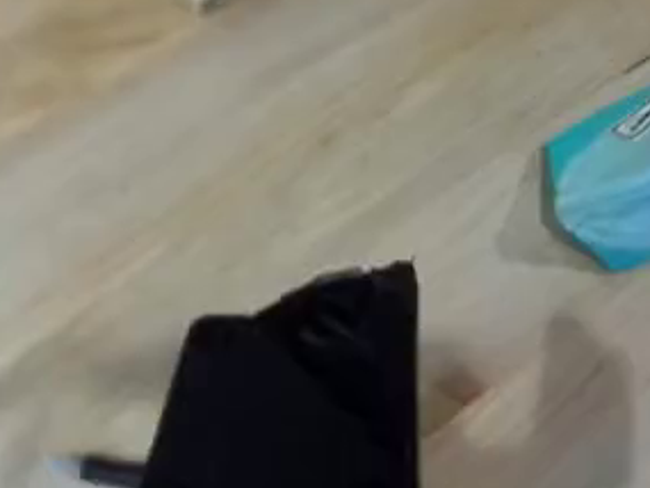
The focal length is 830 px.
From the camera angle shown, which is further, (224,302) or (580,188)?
(224,302)

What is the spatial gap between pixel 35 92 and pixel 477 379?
254mm

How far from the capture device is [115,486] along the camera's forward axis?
378 millimetres

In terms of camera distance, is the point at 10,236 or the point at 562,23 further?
the point at 562,23

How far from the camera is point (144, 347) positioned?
394mm

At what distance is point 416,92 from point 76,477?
0.793ft

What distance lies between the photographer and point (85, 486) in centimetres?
38.0

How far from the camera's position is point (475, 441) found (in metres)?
0.390

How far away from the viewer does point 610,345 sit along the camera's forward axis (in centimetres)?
40.2

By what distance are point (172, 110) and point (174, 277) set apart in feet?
0.272

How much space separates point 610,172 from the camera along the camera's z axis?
1.183 feet

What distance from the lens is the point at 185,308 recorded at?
39.9cm

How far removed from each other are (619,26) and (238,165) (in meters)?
0.219

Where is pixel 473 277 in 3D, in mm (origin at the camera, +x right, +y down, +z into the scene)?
(74, 16, 407)

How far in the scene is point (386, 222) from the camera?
0.411m

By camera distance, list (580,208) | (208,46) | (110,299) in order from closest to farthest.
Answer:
(580,208) → (110,299) → (208,46)

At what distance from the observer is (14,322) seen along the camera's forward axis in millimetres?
395

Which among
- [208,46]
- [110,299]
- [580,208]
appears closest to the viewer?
[580,208]

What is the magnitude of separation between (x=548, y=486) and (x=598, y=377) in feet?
0.191

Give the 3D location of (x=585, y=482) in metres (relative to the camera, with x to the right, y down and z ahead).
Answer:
(0.124, 0.114, 0.387)

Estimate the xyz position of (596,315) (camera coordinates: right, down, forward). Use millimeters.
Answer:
(136, 36, 405)

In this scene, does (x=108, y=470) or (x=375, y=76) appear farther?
(x=375, y=76)

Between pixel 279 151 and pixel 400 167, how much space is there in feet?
0.199
